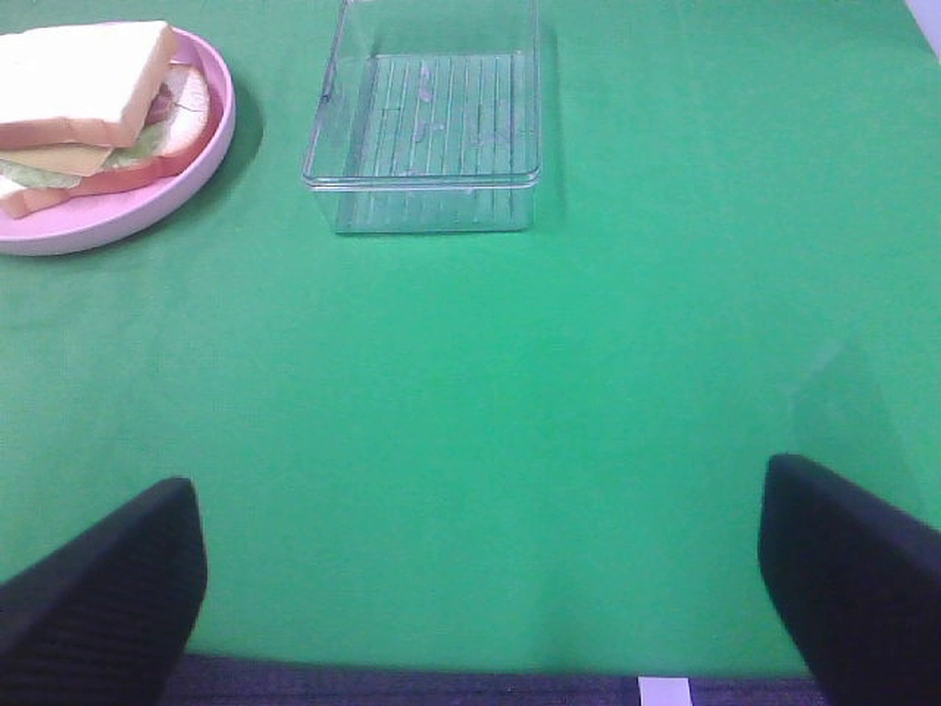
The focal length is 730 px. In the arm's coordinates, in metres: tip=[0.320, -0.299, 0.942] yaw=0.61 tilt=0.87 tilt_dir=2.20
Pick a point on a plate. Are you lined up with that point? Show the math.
Plate: at (86, 221)
Spot straight below the gripper: (466, 649)
Gap right in the picture ~ -0.232 m
Gap up in the picture ~ 0.245 m
Picture right, in the arm's axes = (cos(yaw), sin(yaw)) = (cos(0.61), sin(0.61)) = (0.820, 0.573)
Picture up, in the arm's axes = (-sin(yaw), cos(yaw)) = (-0.573, 0.820)
Move = gap right * picture right + gap up * picture up = -0.232 * (0.820, 0.573) + 0.245 * (-0.573, 0.820) = (-0.331, 0.068) m
Goal = tip + move = (0.320, -0.299) + (-0.331, 0.068) = (-0.011, -0.231) m
Length of the move = sqrt((-0.331)**2 + 0.068**2) = 0.338 m
Lined up (within 0.02 m)? 0.338 >= 0.02, so no
